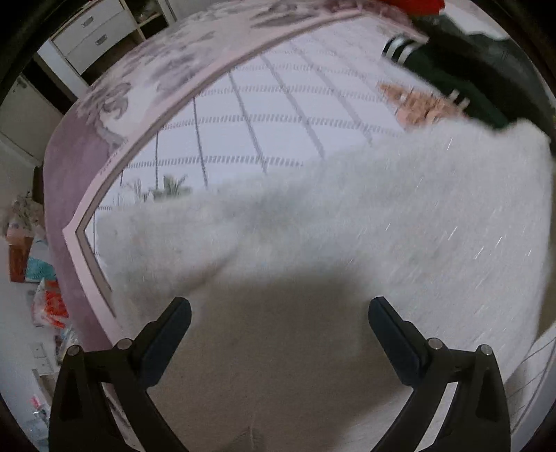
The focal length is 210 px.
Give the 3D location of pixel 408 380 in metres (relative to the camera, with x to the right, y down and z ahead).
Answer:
(0.053, 0.057, 0.060)

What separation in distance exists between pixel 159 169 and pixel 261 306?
182 millimetres

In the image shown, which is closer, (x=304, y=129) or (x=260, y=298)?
(x=260, y=298)

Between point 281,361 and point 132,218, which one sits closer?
point 281,361

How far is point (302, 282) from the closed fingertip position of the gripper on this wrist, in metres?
0.034

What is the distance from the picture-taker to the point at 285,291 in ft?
0.519

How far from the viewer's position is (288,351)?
0.476 feet

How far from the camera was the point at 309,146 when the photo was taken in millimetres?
192

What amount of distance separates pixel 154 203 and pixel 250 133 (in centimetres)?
12.3

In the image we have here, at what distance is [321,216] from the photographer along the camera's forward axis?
0.556ft

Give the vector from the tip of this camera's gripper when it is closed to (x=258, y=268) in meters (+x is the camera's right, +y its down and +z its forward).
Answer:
(-0.014, -0.012, 0.034)

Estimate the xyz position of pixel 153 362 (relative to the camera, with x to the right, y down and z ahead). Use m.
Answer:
(-0.050, 0.050, 0.066)

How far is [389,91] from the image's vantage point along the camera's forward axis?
20.8 centimetres

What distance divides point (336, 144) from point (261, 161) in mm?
75

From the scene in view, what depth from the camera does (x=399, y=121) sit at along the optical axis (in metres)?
0.193

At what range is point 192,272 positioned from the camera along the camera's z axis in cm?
16.8

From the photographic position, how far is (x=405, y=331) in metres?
0.078

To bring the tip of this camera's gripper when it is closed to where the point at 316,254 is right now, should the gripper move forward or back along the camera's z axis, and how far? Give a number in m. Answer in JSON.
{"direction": "forward", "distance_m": 0.033}

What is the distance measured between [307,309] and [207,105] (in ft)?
0.844

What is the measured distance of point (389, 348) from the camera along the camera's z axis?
85mm

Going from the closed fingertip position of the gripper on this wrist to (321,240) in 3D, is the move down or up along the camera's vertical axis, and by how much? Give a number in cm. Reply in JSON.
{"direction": "up", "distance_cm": 3.4}

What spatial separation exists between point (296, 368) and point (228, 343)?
2.19 inches

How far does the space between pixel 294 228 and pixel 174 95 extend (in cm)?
27.3

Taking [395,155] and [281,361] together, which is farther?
[395,155]

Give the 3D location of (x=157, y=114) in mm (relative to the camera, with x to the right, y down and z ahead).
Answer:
(-170, -177, 233)
